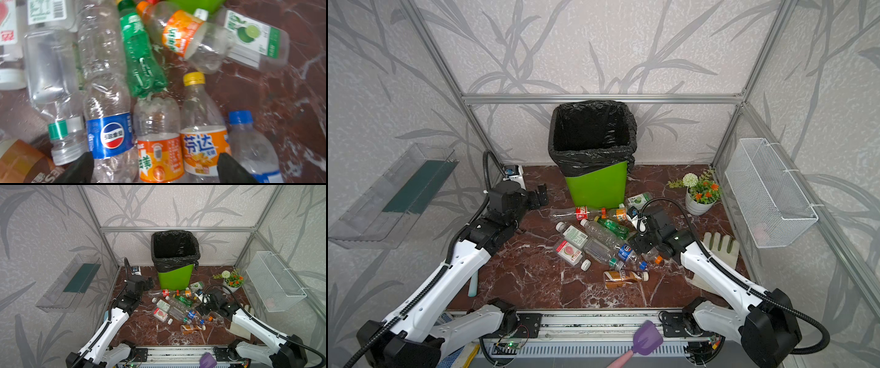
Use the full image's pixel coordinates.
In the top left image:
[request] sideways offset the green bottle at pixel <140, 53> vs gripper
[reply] Left: 15 millimetres.
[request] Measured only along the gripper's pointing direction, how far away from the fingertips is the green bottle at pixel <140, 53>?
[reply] Around 114 millimetres.
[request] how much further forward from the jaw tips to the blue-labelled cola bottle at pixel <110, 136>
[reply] Around 55 millimetres.
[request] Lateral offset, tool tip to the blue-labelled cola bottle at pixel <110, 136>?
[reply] Left: 48 millimetres.
